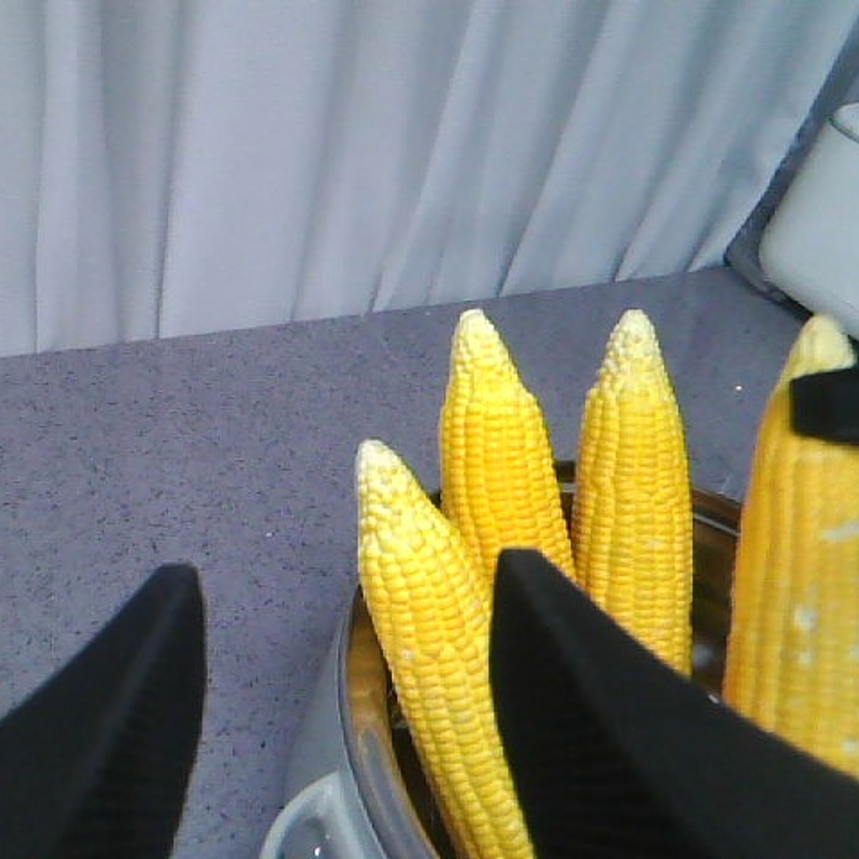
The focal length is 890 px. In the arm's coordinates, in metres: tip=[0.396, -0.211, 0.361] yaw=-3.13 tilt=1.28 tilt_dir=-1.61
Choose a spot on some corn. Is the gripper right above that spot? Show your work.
Corn: pixel (806, 634)
Spot straight below the gripper: below the picture
Error right in the picture: about 0.121 m
Error up in the picture: about 0.053 m
Picture right, in the arm's axes = (cos(yaw), sin(yaw)) = (cos(-3.13), sin(-3.13)) = (-1.000, -0.012)
Picture up, in the arm's axes = (-sin(yaw), cos(yaw)) = (0.012, -1.000)
Move = error right * picture right + error up * picture up = 0.121 * (-1.000, -0.012) + 0.053 * (0.012, -1.000) = (-0.120, -0.054) m
Goal = tip + move = (0.396, -0.211) + (-0.120, -0.054) = (0.276, -0.265) m
Distance to move = sqrt((-0.120)^2 + (-0.054)^2) = 0.132 m
Lined up (within 0.02 m)? 0.132 >= 0.02, so no
